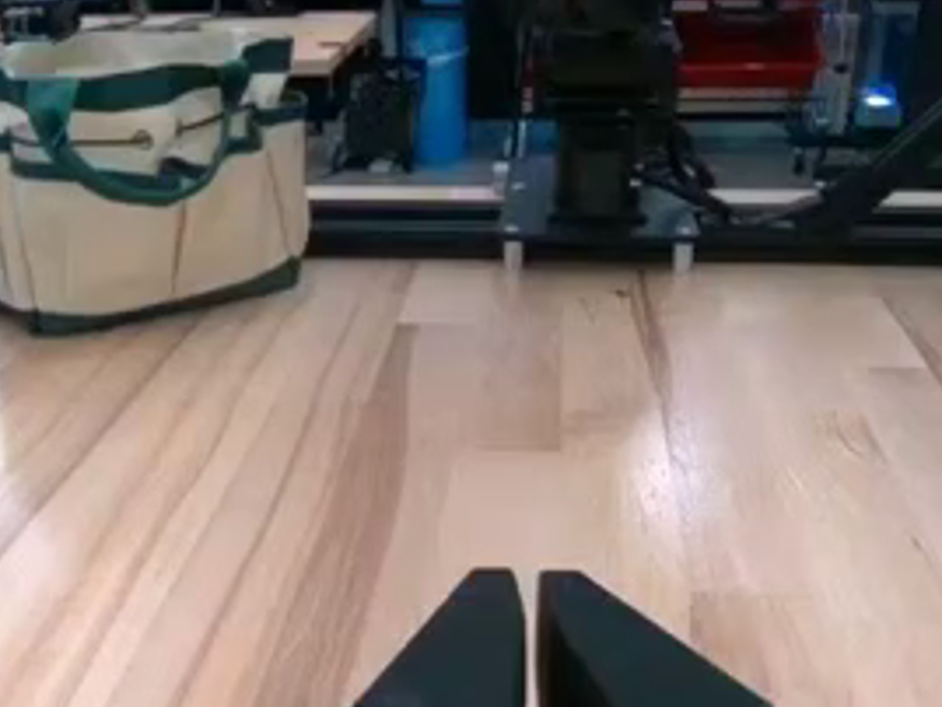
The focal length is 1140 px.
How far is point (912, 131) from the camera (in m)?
0.691
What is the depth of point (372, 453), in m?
0.502
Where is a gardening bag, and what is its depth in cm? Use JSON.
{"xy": [127, 148], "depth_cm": 58.2}
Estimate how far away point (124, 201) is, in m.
0.591
